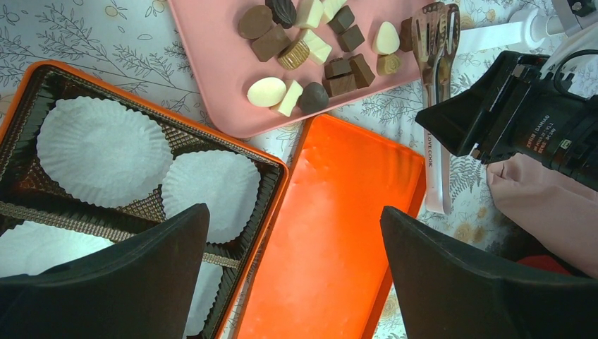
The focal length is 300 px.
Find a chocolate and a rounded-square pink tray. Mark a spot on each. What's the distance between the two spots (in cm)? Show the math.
Chocolate: at (273, 42), depth ≈ 29.1 cm
Rounded-square pink tray: at (227, 67), depth ≈ 29.2 cm
Offset in the image plane ≈ 5.0 cm
Depth offset = 29.2 - 29.1 = 0.1 cm
Straight-line distance = sqrt(offset in the image plane^2 + depth offset^2) = sqrt(5.0^2 + 0.1^2) = 5.0 cm
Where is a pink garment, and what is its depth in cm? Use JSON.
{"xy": [551, 205], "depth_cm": 44.5}
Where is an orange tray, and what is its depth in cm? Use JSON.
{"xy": [322, 282], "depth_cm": 39.2}
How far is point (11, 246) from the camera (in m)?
0.235
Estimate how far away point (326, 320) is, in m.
0.407
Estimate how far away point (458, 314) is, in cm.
8.0
